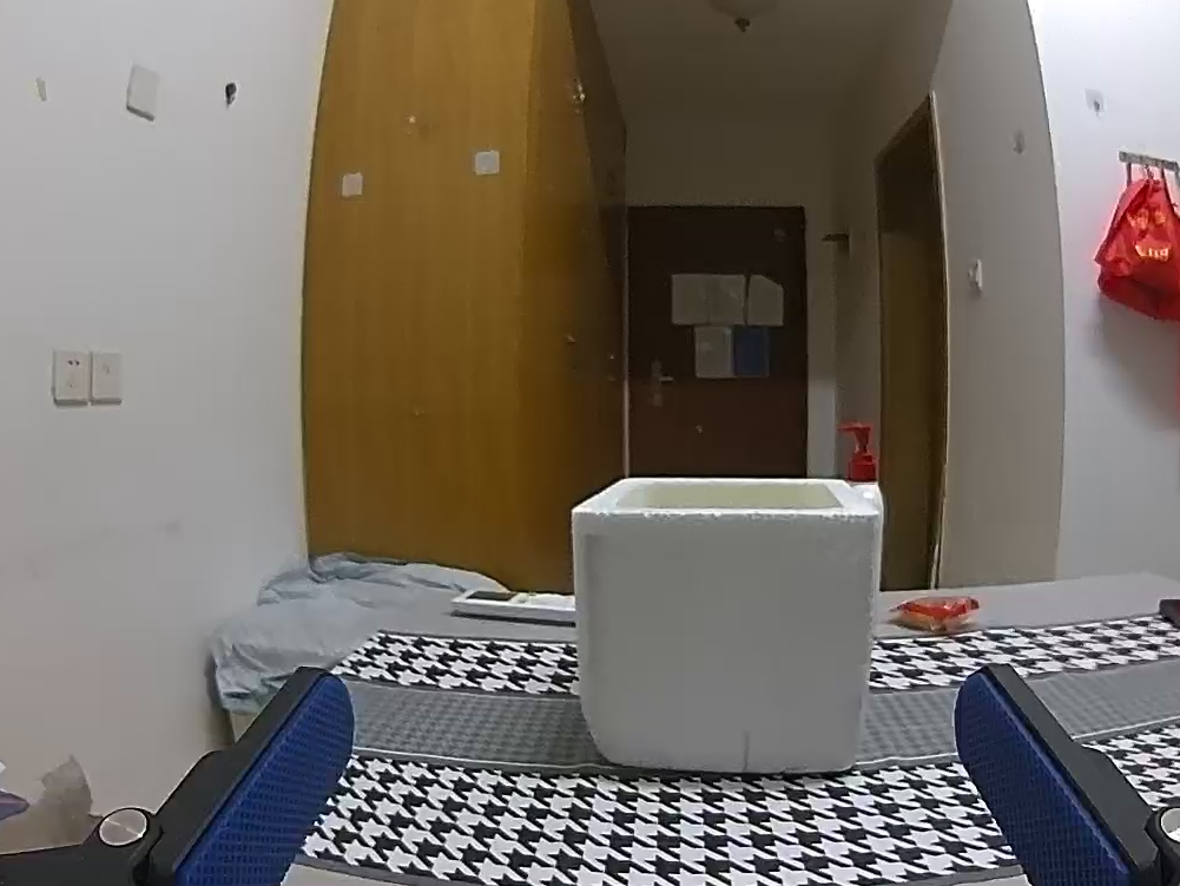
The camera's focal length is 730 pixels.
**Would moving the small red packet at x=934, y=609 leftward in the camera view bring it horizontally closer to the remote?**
Yes.

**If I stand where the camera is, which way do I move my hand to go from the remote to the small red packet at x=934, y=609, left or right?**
Right.

